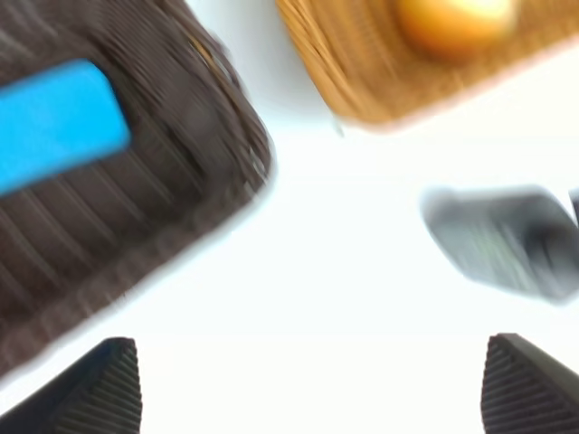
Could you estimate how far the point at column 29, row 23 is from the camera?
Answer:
12.8in
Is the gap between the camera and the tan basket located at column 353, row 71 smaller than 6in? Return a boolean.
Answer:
false
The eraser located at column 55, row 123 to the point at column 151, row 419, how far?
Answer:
7.2in
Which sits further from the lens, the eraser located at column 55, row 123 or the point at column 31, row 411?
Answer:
the eraser located at column 55, row 123
